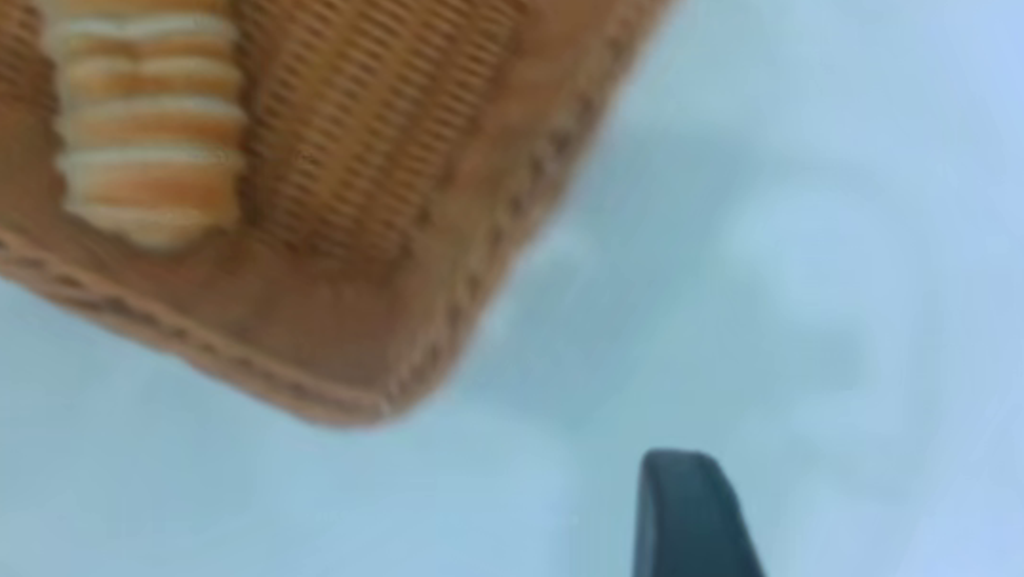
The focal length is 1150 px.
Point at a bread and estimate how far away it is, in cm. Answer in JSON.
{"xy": [141, 27], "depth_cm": 37.8}
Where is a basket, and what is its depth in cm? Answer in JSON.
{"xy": [455, 256], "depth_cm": 37.1}
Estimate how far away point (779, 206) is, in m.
0.439
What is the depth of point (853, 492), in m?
0.444
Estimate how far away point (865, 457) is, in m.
0.443
